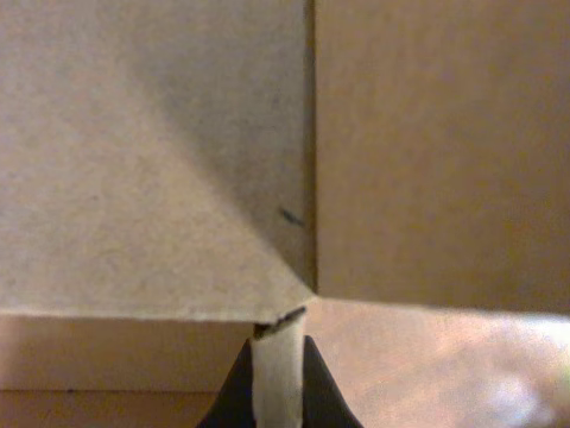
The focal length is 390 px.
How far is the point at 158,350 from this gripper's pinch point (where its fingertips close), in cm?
9.2

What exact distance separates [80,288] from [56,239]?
1.3 cm

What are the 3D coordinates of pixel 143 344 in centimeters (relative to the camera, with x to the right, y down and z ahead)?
(-6.1, 5.6, 16.6)

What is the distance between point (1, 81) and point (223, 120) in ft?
0.18

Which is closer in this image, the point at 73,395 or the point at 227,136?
the point at 227,136

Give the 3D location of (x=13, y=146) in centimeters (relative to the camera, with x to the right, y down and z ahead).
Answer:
(-6.5, -1.6, 9.1)

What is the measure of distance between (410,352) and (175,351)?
16.9 cm

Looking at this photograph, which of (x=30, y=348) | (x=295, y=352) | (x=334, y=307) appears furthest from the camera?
(x=334, y=307)

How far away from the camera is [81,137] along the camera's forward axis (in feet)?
0.30

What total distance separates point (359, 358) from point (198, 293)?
0.677 feet

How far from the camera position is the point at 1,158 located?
0.09 metres

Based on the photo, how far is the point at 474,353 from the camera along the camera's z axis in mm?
265

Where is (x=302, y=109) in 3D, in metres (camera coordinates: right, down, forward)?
(0.004, -0.025, 0.092)

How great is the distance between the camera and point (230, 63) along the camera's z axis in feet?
0.30

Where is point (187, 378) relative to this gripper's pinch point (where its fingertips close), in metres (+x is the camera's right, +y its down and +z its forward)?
(-0.042, 0.038, 0.072)

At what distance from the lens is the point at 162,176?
3.54 inches

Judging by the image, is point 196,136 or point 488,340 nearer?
point 196,136

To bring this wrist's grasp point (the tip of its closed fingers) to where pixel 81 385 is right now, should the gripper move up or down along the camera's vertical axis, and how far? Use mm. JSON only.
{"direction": "down", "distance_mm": 44}

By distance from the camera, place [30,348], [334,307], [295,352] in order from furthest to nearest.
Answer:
[334,307], [30,348], [295,352]

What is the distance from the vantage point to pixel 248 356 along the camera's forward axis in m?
0.08

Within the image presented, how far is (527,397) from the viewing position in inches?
10.99

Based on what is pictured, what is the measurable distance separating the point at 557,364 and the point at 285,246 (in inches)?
11.17

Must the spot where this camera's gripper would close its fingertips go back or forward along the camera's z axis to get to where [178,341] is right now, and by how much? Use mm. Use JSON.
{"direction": "forward", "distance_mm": 69}

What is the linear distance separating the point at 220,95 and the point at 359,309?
193 mm

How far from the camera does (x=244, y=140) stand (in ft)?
0.30

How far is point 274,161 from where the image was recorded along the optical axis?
91mm

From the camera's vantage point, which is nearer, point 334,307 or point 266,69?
point 266,69
